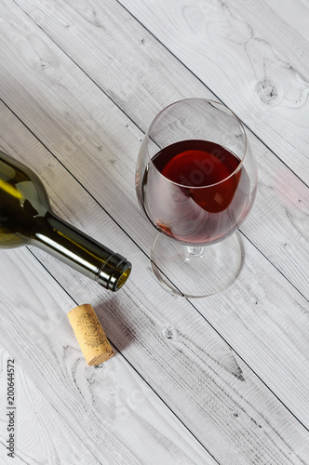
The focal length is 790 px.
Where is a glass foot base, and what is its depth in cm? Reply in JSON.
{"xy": [196, 265], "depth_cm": 63.4}
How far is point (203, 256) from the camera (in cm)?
63.7
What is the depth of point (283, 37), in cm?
66.8
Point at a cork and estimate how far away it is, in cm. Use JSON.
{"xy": [89, 335], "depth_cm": 60.1}
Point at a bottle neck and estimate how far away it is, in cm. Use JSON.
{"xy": [80, 251], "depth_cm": 55.6}
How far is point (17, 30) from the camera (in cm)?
68.1
